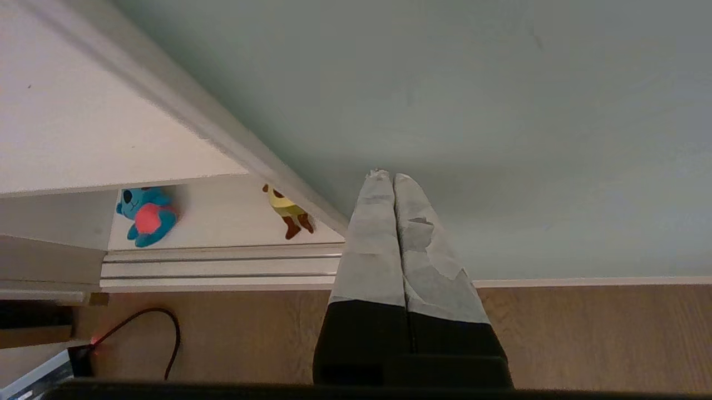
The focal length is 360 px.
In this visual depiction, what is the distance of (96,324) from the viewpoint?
981mm

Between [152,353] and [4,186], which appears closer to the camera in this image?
[4,186]

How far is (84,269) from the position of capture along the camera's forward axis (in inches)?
35.42

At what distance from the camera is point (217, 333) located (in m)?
0.91

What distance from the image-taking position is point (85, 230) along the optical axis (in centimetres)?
89.0

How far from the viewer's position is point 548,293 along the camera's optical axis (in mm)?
809

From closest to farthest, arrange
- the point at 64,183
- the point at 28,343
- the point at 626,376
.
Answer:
the point at 64,183 → the point at 626,376 → the point at 28,343

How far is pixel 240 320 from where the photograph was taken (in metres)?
0.91

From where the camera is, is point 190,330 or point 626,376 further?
point 190,330

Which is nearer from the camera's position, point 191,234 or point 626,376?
point 626,376

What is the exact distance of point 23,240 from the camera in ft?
2.52

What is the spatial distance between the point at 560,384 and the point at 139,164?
88.9 cm

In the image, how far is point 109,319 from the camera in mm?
979

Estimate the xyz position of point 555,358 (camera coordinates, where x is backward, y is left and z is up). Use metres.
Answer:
(-0.770, -0.435, -0.340)

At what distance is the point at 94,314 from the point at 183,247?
0.36 m

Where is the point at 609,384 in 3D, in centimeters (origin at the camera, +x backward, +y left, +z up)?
(-74.0, -53.5, -38.3)

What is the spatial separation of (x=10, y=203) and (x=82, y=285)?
0.890 ft

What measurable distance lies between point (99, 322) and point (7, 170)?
685 mm

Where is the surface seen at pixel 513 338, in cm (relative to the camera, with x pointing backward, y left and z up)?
(-79.4, -35.2, -30.5)

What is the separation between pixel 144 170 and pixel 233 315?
0.60m

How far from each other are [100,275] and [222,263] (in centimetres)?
35.7

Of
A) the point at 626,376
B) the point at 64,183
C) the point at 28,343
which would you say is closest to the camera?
the point at 64,183

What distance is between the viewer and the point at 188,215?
934mm
